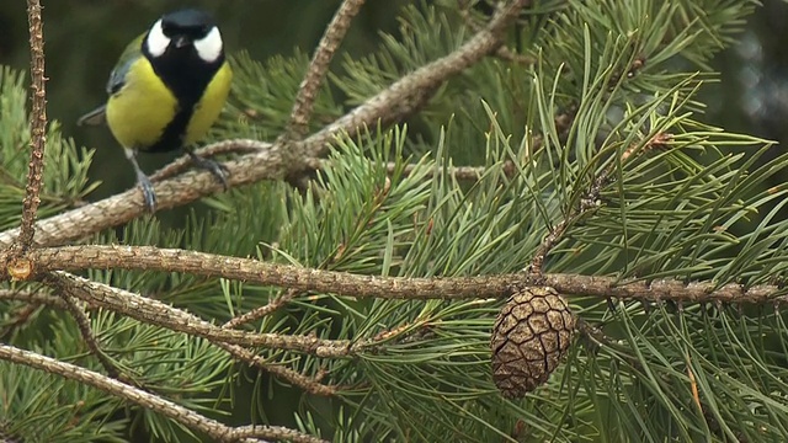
- Figure out the length of the thin twig at x=197, y=324. In inches, please. Format: JSON
- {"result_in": 5.1}
- How long is the pine cone in actual size, in inches? Format: JSON
- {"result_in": 1.7}
